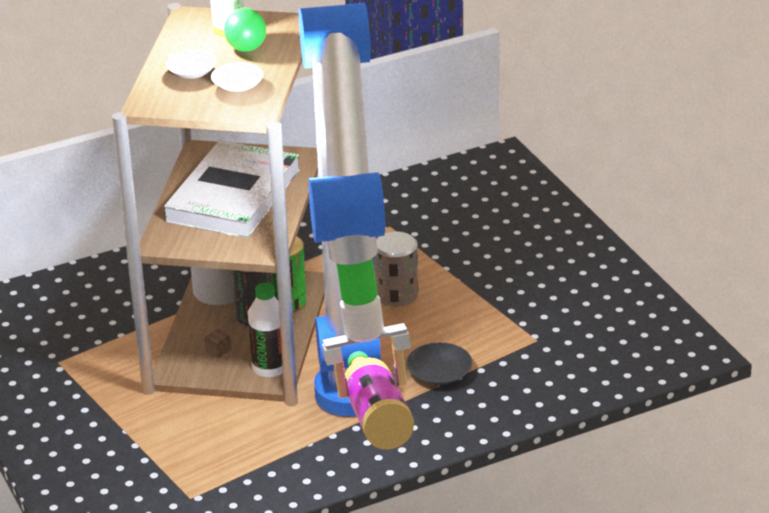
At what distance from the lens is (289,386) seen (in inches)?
141.09

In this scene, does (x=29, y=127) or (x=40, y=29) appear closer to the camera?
(x=29, y=127)

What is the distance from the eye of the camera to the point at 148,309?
383.6 cm

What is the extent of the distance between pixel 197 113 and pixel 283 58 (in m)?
0.203

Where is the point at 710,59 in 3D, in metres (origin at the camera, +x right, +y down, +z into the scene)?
(0.823, -0.497, 5.694)

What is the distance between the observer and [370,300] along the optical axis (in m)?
3.079

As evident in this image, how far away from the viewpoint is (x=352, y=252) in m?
3.034

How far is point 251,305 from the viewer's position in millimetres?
3730

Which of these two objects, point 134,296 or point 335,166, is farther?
point 134,296

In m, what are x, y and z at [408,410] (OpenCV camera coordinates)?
(0.032, 0.210, 3.061)

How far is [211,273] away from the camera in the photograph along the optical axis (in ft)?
12.407

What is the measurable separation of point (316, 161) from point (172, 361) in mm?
405

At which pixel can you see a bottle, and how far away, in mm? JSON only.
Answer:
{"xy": [265, 333], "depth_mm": 3599}

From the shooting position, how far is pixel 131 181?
11.207 feet

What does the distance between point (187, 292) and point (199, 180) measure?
0.300 metres

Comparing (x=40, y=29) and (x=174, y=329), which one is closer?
(x=174, y=329)

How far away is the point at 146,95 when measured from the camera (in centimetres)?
340.2

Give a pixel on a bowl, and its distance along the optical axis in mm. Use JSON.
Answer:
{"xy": [191, 63], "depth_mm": 3471}

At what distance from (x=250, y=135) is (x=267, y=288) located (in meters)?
0.587
